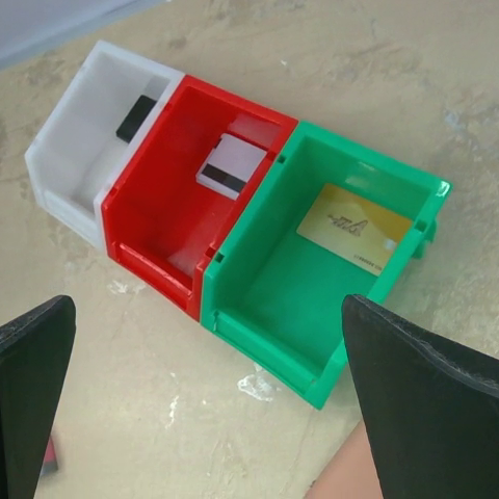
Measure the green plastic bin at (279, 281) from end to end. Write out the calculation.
True size ≈ 18.2 cm
Endpoints: (252, 359), (382, 155)
Size in the image = sqrt((382 - 252)^2 + (359 - 155)^2) = 242 px
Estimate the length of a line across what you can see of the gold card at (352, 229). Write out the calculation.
True size ≈ 5.4 cm
Endpoints: (338, 256), (368, 200)
Size in the image = sqrt((368 - 338)^2 + (256 - 200)^2) = 64 px
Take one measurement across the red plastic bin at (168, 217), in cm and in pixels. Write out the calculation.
True size ≈ 17.8 cm
Endpoints: (142, 277), (234, 94)
Size in the image = sqrt((234 - 142)^2 + (277 - 94)^2) = 205 px
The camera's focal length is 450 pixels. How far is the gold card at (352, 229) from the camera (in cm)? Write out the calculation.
Depth = focal length * true size / size in the image = 450 * 5.4 / 64 = 38.0 cm
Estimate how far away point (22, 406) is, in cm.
10.8
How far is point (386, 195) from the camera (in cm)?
35.6
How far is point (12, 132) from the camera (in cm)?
58.7
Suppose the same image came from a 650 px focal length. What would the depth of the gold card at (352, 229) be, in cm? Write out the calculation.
Depth = focal length * true size / size in the image = 650 * 5.4 / 64 = 54.8 cm
